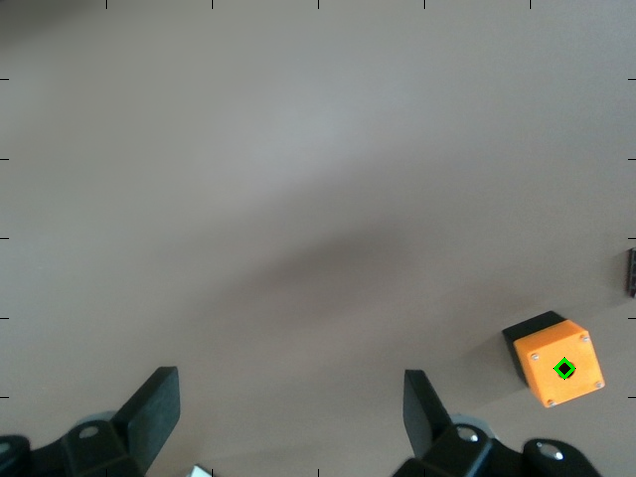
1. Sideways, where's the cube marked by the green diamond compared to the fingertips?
From here, 30.5 cm right.
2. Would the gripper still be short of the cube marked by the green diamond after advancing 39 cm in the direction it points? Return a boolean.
False
